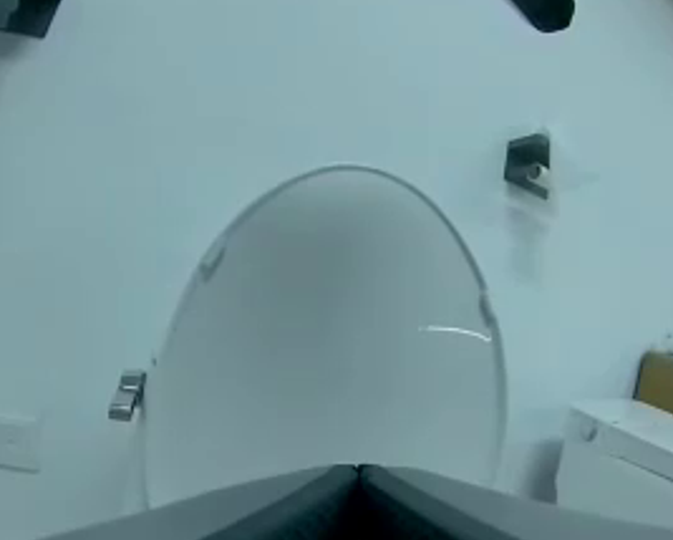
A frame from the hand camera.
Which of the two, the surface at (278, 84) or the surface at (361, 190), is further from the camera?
The surface at (278, 84), it's more distant.
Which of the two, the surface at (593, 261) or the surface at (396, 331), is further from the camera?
The surface at (593, 261), it's more distant.
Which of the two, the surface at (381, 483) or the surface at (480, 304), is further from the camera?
The surface at (480, 304), it's more distant.
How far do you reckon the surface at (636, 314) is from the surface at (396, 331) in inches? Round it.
Roughly 52 inches.
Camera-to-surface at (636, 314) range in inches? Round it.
I'd say 46 inches.
